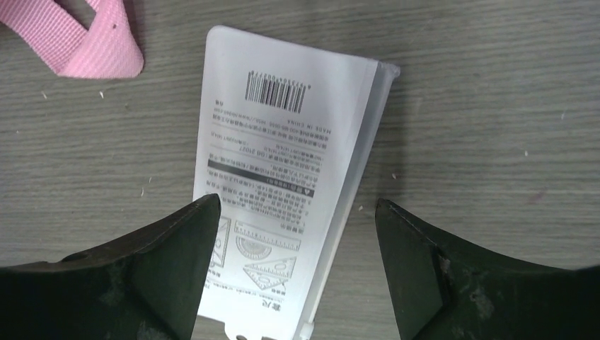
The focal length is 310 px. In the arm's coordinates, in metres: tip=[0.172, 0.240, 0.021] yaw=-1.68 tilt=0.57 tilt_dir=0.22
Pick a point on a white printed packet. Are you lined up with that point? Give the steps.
White printed packet: at (294, 97)
Going straight down, the gripper lands at: (297, 201)
Error right in the image ≈ -0.001 m
Error up in the image ≈ 0.051 m
Image right, in the arm's axes = (cos(yaw), sin(yaw)) = (cos(-1.68), sin(-1.68)) = (-0.109, -0.994)
Image up, in the arm's axes = (-sin(yaw), cos(yaw)) = (0.994, -0.109)
Move = error right × image right + error up × image up = -0.001 × (-0.109, -0.994) + 0.051 × (0.994, -0.109) = (0.051, -0.005) m
Target = tip + move = (0.172, 0.240) + (0.051, -0.005) = (0.223, 0.235) m
Length of the move = √(0.051² + (-0.005)²) = 0.051 m
Lined up (within 0.02 m)? 0.051 ≥ 0.02, so no
